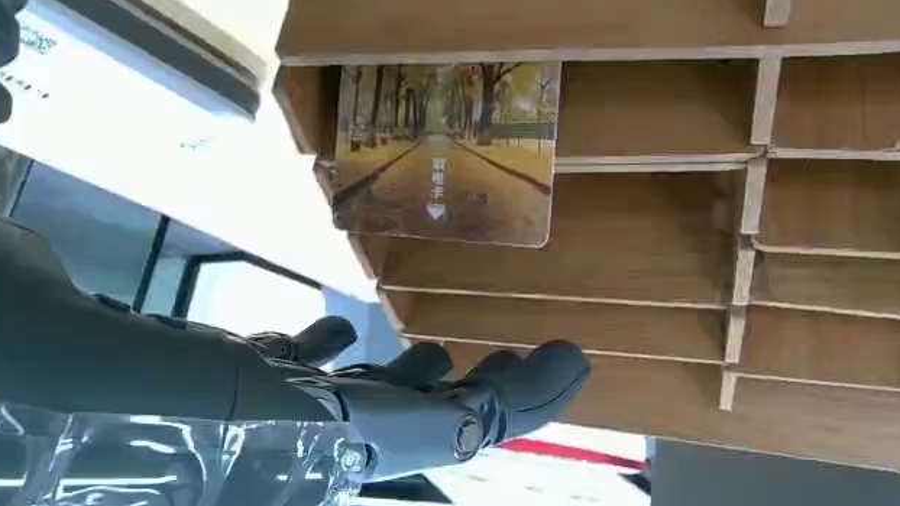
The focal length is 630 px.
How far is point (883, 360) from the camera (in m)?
0.17
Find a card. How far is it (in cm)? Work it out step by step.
Pixel: (446, 126)
Endpoints: (337, 140), (552, 156)
Apparent size = √((552 − 337)² + (156 − 140)²) = 216 px
Actual size ≈ 5.4 cm
Distance from the camera = focal length × actual size ÷ apparent size = 630 × 5.4 ÷ 216 = 15.8 cm
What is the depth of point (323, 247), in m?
0.57
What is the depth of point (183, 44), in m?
0.27
